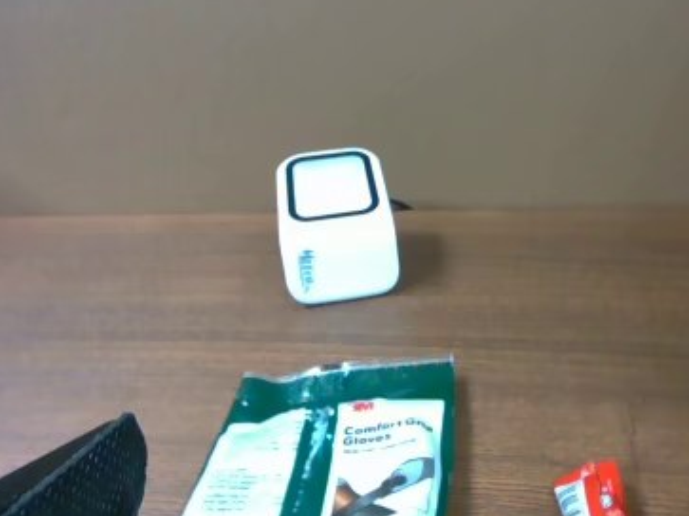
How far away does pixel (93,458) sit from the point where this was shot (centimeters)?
8.9 centimeters
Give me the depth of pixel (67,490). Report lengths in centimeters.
8.4 centimeters
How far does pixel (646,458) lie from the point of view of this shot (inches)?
12.3 inches
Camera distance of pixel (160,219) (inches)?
27.3 inches
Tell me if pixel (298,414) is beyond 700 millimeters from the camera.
No
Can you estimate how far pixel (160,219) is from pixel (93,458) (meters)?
0.629 meters
